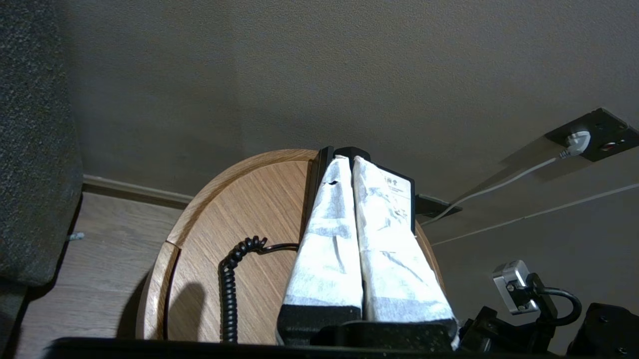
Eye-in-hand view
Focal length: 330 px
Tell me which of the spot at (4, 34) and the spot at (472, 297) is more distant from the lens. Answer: the spot at (472, 297)
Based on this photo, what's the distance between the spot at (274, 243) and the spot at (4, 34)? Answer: 30.4 cm
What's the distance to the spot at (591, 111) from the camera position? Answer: 49.5 cm
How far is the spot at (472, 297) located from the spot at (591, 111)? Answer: 75.1 cm
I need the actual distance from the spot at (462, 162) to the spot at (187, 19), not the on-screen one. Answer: 53.8 cm
